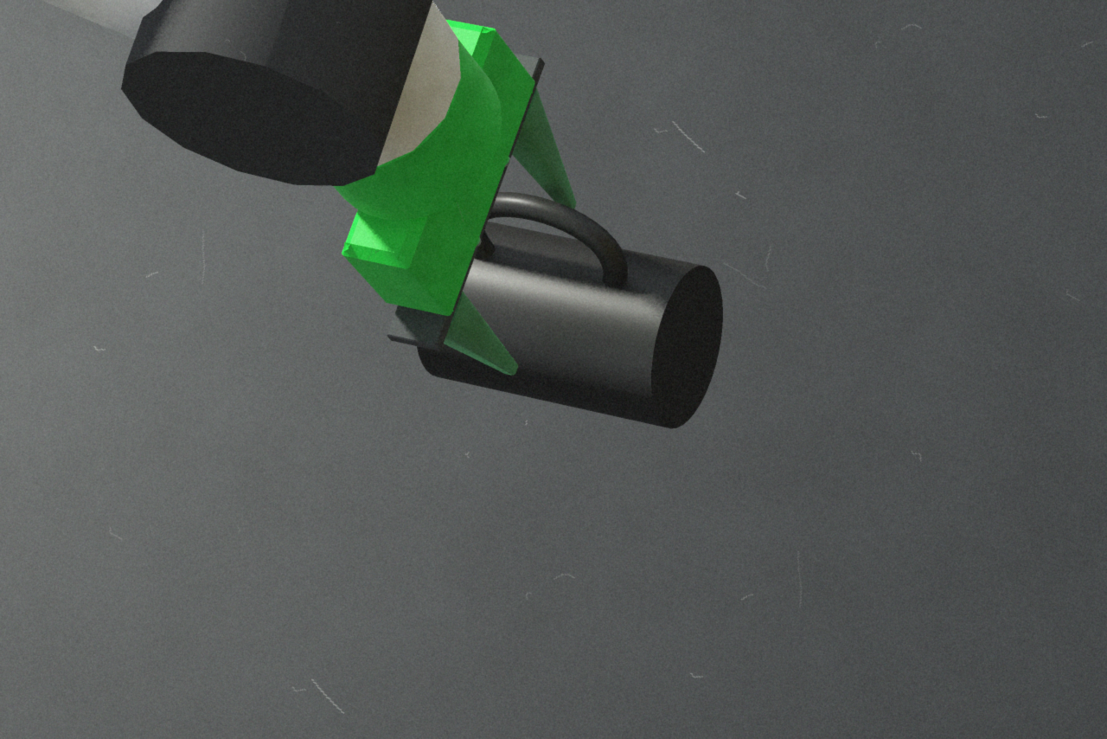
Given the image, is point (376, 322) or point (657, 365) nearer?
point (657, 365)

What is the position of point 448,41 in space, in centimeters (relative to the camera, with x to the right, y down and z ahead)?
(-3.7, -11.7, 167.3)

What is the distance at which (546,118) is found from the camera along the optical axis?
1813 mm

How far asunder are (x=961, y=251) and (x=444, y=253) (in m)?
0.486

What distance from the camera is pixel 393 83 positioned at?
63.23 inches

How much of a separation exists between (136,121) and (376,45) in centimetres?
64.0

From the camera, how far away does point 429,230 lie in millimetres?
1729

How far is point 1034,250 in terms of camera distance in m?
2.171

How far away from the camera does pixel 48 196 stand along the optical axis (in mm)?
2205

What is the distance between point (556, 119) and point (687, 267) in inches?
14.24

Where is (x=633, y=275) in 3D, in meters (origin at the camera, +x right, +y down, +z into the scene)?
(0.032, -0.037, 1.856)

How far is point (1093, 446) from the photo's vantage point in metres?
2.131

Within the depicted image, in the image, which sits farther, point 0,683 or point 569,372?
point 0,683

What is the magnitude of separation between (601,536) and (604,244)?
0.312 m

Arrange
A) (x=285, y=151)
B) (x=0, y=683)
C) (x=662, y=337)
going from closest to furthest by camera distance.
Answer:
(x=285, y=151)
(x=662, y=337)
(x=0, y=683)

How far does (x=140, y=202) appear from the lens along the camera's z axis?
7.223ft

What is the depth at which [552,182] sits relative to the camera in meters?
1.841
